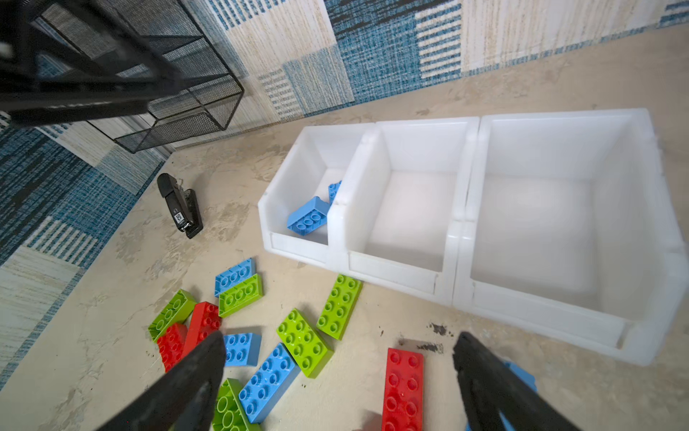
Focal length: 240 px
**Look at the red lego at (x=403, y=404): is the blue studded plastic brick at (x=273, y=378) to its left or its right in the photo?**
Left

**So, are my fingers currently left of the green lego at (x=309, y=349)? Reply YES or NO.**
NO

